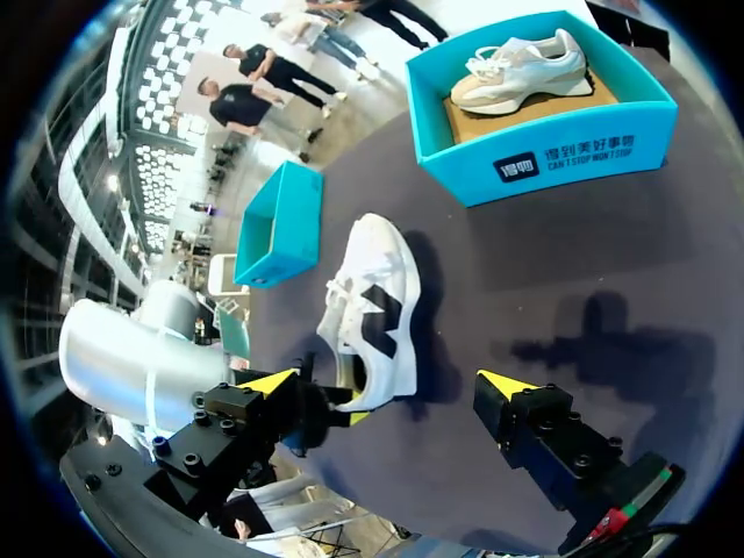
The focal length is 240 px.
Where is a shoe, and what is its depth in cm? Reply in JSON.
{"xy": [373, 293], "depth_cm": 31.9}
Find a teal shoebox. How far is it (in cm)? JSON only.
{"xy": [280, 229], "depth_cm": 55.2}
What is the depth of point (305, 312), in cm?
64.6
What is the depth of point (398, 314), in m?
0.330
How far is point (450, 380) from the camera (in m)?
0.355
